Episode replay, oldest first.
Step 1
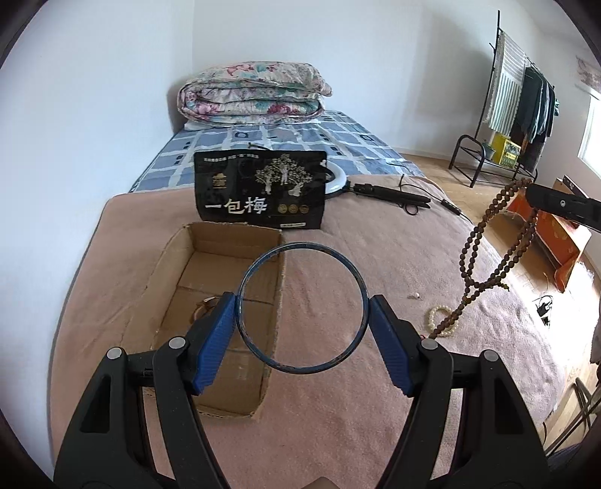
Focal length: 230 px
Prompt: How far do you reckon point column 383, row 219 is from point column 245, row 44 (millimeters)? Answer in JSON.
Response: {"result_mm": 1426}

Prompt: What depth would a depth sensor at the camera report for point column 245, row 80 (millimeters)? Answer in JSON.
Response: {"result_mm": 847}

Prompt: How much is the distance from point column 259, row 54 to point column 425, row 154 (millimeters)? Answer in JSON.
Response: {"result_mm": 1704}

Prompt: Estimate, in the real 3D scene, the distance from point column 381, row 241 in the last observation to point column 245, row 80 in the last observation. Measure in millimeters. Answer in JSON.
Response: {"result_mm": 918}

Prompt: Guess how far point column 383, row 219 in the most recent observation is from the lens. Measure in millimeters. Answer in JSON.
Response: {"result_mm": 502}

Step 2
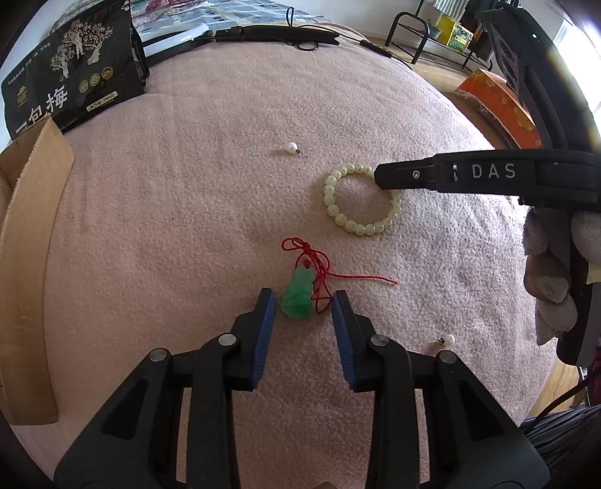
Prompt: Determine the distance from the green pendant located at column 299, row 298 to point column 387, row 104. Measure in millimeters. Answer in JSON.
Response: {"result_mm": 242}

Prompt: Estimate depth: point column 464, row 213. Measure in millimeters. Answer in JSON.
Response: {"result_mm": 176}

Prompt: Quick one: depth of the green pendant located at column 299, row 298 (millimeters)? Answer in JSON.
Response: {"result_mm": 120}

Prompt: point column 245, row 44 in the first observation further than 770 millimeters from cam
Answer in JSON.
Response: {"result": true}

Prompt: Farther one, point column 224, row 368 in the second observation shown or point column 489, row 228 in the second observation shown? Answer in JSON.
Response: {"result": "point column 489, row 228 in the second observation shown"}

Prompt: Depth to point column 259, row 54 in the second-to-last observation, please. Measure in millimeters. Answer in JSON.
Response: {"result_mm": 1136}

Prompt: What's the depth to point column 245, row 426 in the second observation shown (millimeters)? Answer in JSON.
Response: {"result_mm": 92}

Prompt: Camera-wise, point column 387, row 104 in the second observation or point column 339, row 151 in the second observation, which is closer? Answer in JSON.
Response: {"result": "point column 339, row 151 in the second observation"}

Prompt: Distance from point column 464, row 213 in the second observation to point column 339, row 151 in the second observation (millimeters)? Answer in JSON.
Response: {"result_mm": 130}

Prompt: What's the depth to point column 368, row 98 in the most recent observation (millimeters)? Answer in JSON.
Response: {"result_mm": 229}

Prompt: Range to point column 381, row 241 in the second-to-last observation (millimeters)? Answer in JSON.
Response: {"result_mm": 441}

